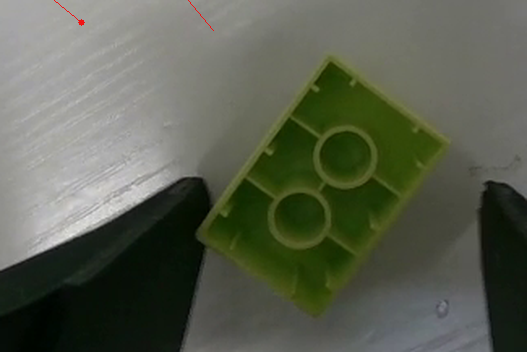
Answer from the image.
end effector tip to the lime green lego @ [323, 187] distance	16 millimeters.
